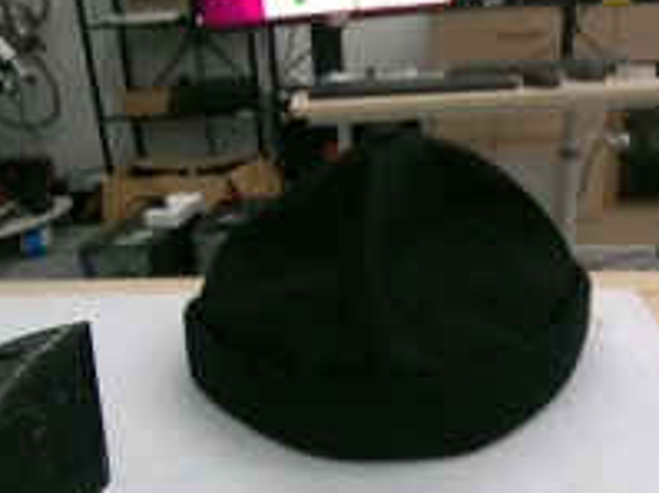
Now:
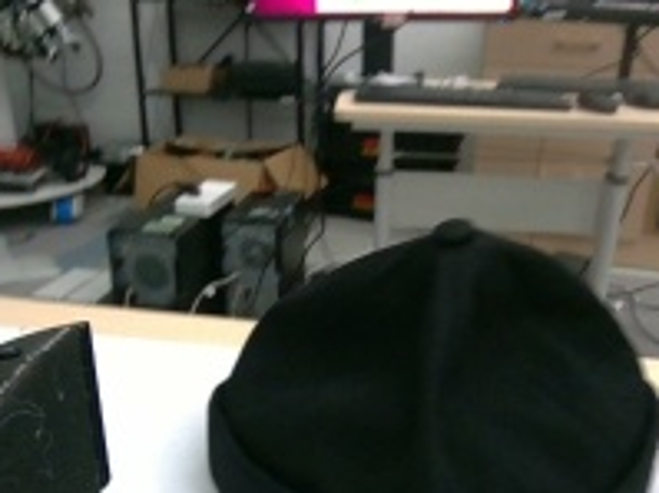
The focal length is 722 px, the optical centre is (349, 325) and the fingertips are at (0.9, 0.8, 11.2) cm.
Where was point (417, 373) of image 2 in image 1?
[361, 247]
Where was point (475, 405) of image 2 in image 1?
[414, 272]
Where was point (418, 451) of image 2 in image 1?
[365, 305]
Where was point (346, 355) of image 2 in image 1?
[300, 252]
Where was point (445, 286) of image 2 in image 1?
[379, 172]
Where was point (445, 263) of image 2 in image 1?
[378, 155]
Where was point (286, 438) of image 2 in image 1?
[252, 319]
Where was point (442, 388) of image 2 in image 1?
[383, 255]
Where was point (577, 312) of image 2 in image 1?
[504, 198]
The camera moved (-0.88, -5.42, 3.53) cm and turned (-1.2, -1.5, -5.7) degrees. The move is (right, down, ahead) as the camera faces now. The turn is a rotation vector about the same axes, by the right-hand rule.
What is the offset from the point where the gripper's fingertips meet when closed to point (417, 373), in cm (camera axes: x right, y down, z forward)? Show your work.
Same point in image 1: (361, 247)
Lens distortion: small
Without the rotation = (361, 247) rotated by (1.2, 1.5, 5.7) degrees = (388, 234)
Shift in y = 234 - 373 = -139 px
Pixels from centre = 234 - 325 = -91 px
Depth = (focal length * move down - pixels from centre * move ahead) / shift = (722 * (-5.42) - (-91) * 3.53) / (-139) = (-3913.24 - (-321.23)) / (-139) = -3592.01 / (-139) = 25.8 cm
Right of the camera = (x - centre x) * depth / focal length = (417 - 349) * 25.8 / 722 = 2.4 cm
Down from the camera = (y - centre y) * depth / focal length = (373 - 325) * 25.8 / 722 = 1.7 cm
Offset = (right, down, depth) - fingertips = (2.4, 1.7, 25.8) - (0.9, 0.8, 11.2) = (1.5, 0.9, 14.6) cm
Between the fingers? no
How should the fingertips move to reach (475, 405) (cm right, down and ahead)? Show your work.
Same point in image 1: (414, 272)
Lens distortion: small
Without the rotation = (414, 272) rotated by (1.2, 1.5, 5.7) degrees = (439, 264)
Shift in y = 264 - 405 = -141 px
Pixels from centre = 264 - 325 = -61 px
Depth = (focal length * move down - pixels from centre * move ahead) / shift = (722 * (-5.42) - (-61) * 3.53) / (-141) = (-3913.24 - (-215.33)) / (-141) = -3697.91 / (-141) = 26.2 cm
Right of the camera = (x - centre x) * depth / focal length = (475 - 349) * 26.2 / 722 = 4.6 cm
Down from the camera = (y - centre y) * depth / focal length = (405 - 325) * 26.2 / 722 = 2.9 cm
Offset = (right, down, depth) - fingertips = (4.6, 2.9, 26.2) - (0.9, 0.8, 11.2) = (3.7, 2.1, 15.0) cm
Between the fingers? no
